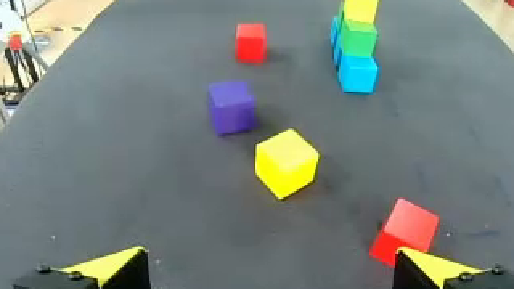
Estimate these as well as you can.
Input: What's the distance from my viewpoint to the green cube near [357, 37]?
a: 159 mm
b: 601 mm
c: 309 mm
Output: c: 309 mm
Input: Tell me how wide the purple cube near [232, 101] is.
a: 34 mm
b: 12 mm
c: 21 mm
Output: a: 34 mm
Input: narrower than 96 mm, the yellow cube near [285, 158]?
a: No
b: Yes
Output: b: Yes
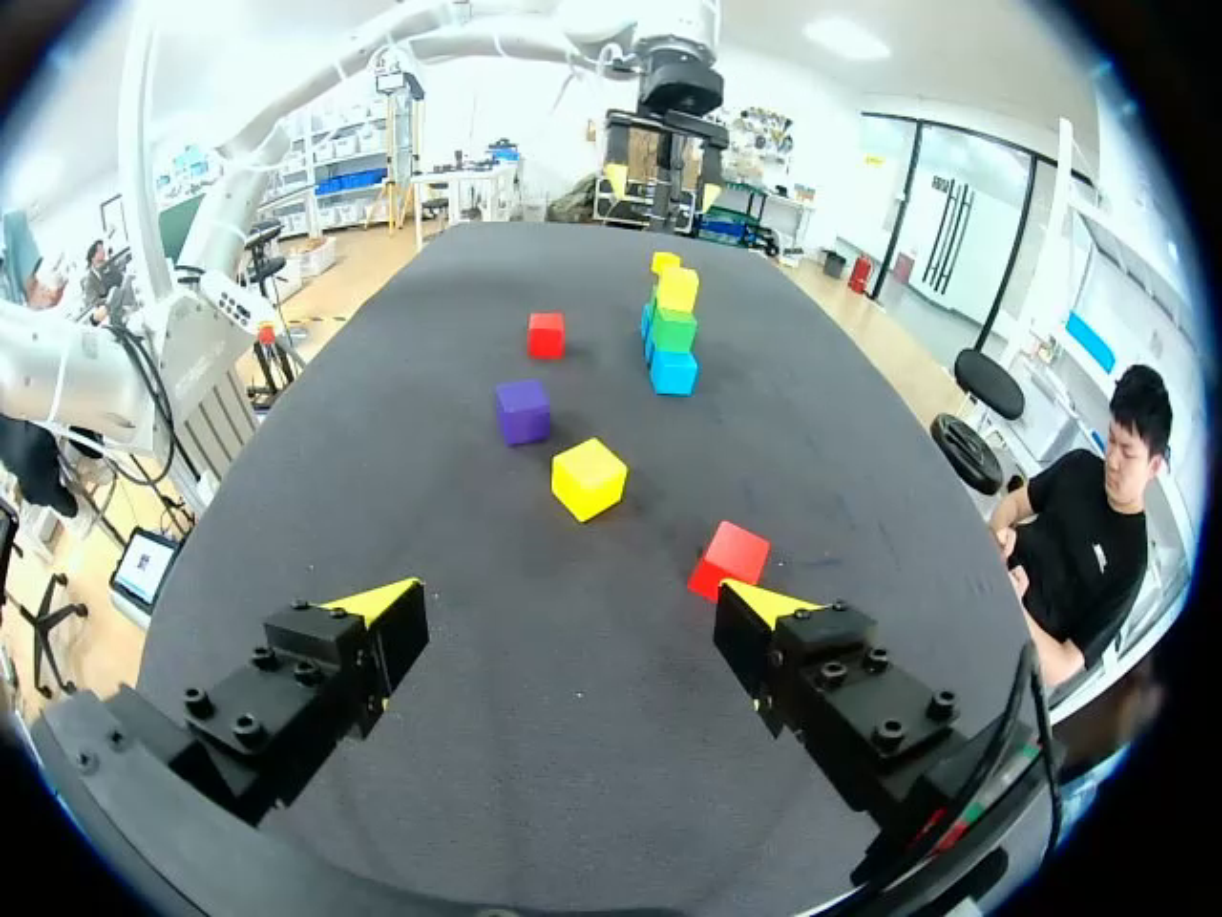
Input: What's the distance from my viewpoint to the blue cube near [673, 371]?
a: 533 mm
b: 317 mm
c: 188 mm
d: 897 mm
Output: b: 317 mm
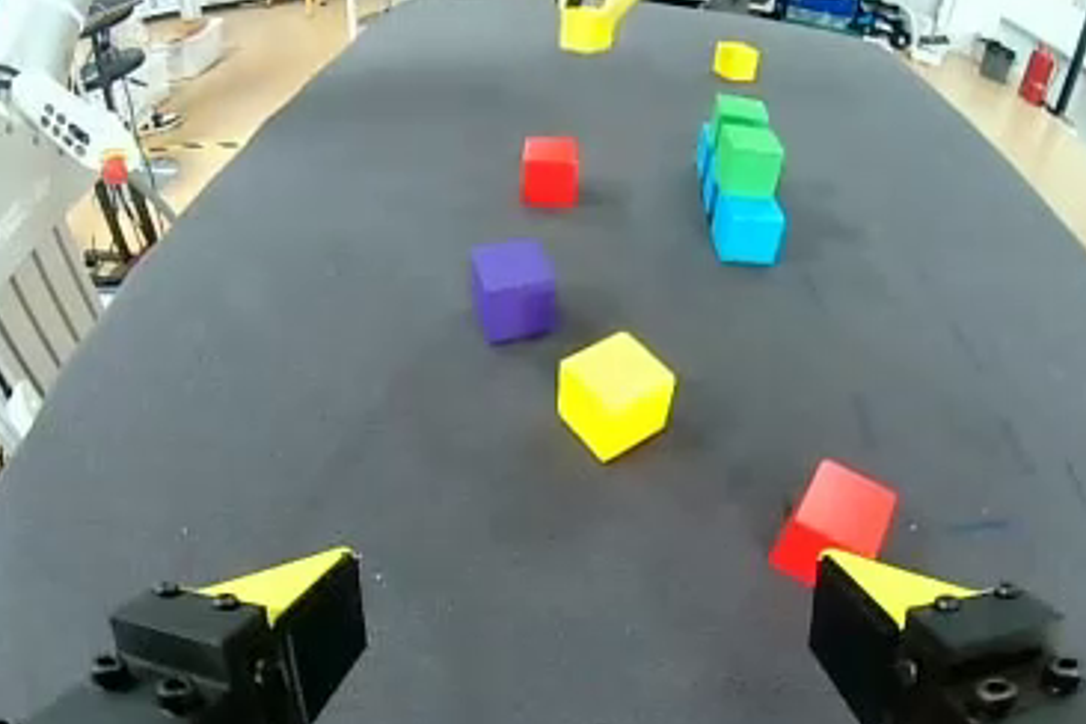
Input: What's the distance from my viewpoint to the red cube near [844, 511]?
a: 86 mm
b: 185 mm
Output: b: 185 mm
